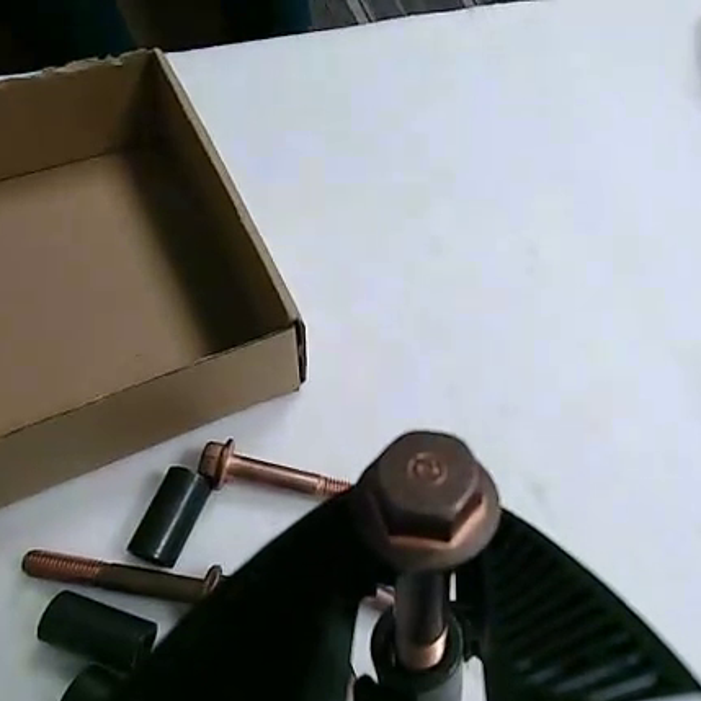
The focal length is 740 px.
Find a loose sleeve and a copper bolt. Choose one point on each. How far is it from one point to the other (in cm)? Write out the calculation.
Loose sleeve: at (170, 515), depth ≈ 27.3 cm
Copper bolt: at (427, 491), depth ≈ 10.7 cm
Gap in the image plane ≈ 10.6 cm
Depth gap = 27.3 - 10.7 = 16.6 cm
Total distance = √(gap in the image plane² + depth gap²) = √(10.6² + 16.6²) = 19.7 cm
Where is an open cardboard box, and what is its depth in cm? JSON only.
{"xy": [129, 409], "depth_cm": 26.5}
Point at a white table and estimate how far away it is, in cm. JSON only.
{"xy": [618, 262], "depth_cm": 38.5}
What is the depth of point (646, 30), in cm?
47.9
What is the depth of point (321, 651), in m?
0.091
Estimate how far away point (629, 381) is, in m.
0.352
